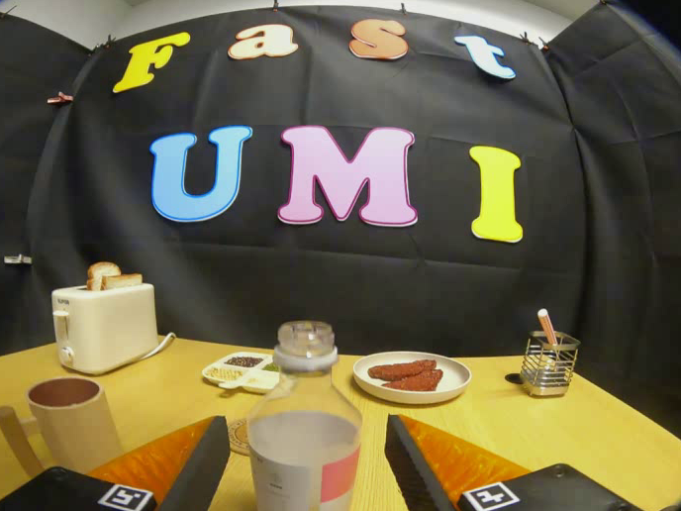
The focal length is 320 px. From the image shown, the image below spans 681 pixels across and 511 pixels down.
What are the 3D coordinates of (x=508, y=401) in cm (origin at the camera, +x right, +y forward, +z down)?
(25.6, 38.9, 23.7)

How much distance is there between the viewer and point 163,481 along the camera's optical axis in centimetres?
6.9

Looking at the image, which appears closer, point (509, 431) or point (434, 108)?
point (509, 431)

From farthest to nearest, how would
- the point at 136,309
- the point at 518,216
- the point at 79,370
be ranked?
the point at 518,216 → the point at 136,309 → the point at 79,370

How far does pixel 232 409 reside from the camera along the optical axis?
0.330 m

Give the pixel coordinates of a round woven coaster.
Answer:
(239, 436)

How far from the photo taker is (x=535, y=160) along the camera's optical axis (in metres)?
0.764

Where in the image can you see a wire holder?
(550, 364)

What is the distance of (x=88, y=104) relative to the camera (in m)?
0.876

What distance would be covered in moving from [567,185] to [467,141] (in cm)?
33.4

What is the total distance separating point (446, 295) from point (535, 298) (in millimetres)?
258

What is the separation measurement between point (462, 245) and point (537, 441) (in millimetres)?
565

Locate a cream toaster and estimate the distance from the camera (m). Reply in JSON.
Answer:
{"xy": [105, 325], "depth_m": 0.437}

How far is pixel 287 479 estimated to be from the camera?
0.119 m

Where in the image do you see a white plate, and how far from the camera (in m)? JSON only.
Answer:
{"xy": [412, 376], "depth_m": 0.453}

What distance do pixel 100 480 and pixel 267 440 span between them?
0.085 metres

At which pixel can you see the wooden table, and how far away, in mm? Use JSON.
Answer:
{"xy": [563, 434], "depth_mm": 268}

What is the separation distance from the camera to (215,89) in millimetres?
839

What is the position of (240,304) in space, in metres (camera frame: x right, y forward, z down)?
(-0.253, 0.783, 0.139)

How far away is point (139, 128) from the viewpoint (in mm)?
844

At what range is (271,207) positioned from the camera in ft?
2.603

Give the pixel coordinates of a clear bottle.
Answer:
(306, 444)

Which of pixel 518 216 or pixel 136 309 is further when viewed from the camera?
pixel 518 216
